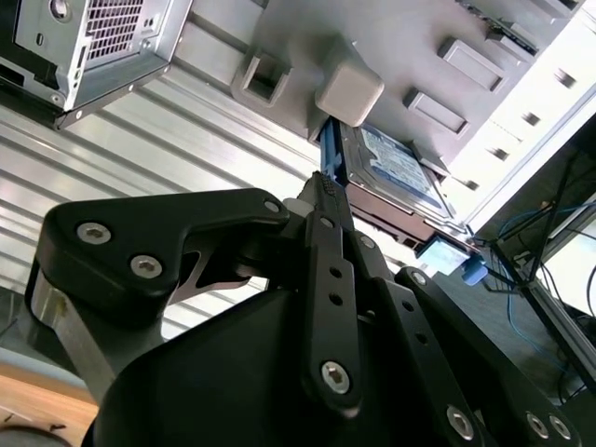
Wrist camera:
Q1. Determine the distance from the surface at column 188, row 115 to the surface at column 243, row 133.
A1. 54 millimeters.

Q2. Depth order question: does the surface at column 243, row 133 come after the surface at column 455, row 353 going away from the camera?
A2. Yes.

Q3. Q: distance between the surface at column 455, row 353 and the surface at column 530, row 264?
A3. 1464 millimeters.

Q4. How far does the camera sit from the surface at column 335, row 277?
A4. 94 millimeters.

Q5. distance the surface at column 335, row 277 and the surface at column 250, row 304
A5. 23 millimeters.

